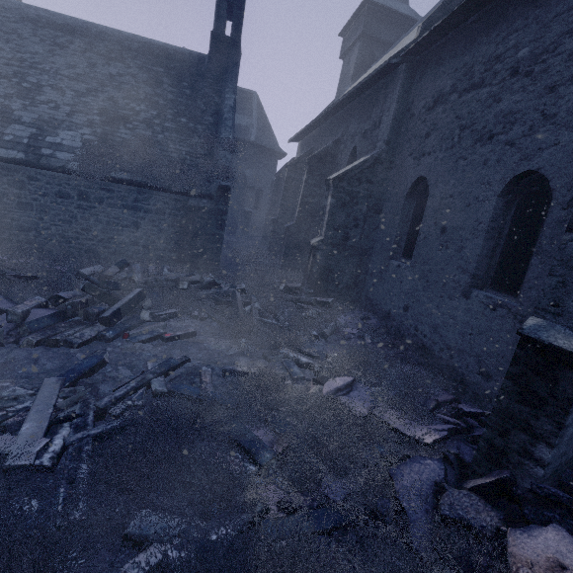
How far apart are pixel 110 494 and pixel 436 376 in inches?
217

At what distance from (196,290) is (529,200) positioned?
759cm

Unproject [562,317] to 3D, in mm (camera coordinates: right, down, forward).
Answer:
(2722, 304, 3065)

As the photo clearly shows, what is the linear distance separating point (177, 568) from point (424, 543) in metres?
2.10

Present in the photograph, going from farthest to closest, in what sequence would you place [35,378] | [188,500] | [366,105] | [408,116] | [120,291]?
[366,105] → [408,116] → [120,291] → [35,378] → [188,500]

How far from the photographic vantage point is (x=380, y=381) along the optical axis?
18.8 feet

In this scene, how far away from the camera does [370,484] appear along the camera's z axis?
3511mm

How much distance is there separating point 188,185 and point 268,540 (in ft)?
31.7

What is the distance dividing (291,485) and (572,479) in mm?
2990

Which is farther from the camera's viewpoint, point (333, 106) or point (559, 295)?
point (333, 106)

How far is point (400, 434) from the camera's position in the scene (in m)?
4.09

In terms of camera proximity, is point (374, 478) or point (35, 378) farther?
point (35, 378)

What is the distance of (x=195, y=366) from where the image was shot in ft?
17.9

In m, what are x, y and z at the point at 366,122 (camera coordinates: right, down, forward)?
(2.59, -5.34, 10.10)

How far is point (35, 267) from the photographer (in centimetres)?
803

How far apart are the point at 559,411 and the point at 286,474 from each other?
2707 mm

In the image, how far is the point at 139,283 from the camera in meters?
7.87

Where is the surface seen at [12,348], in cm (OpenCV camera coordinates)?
(-433, 97, 510)

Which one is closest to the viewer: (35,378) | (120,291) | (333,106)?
(35,378)

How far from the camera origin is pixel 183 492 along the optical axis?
2.92 meters

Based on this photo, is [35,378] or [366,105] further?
[366,105]

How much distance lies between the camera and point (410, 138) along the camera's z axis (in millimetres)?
8031

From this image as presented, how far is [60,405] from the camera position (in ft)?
12.6
